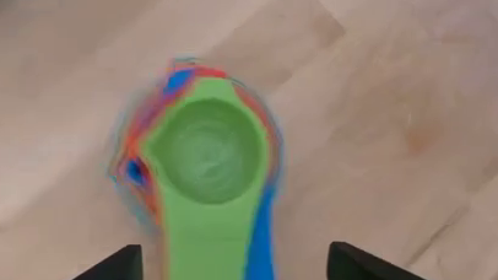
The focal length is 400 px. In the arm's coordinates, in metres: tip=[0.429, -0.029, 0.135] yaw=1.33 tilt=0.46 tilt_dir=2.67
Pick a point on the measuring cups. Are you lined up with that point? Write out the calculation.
Measuring cups: pixel (205, 190)
Where the gripper would land: (205, 252)
Offset right in the image ≈ 0.000 m
Offset up in the image ≈ 0.028 m
Image right, in the arm's axes = (cos(yaw), sin(yaw)) = (cos(1.33), sin(1.33)) = (0.238, 0.971)
Image up, in the arm's axes = (-sin(yaw), cos(yaw)) = (-0.971, 0.238)
Move = offset right × image right + offset up × image up = 0.000 × (0.238, 0.971) + 0.028 × (-0.971, 0.238) = (-0.027, 0.007) m
Target = tip + move = (0.429, -0.029) + (-0.027, 0.007) = (0.402, -0.022) m
Length of the move = √((-0.027)² + 0.007²) = 0.028 m
Lined up (within 0.02 m)? 0.028 ≥ 0.02, so no
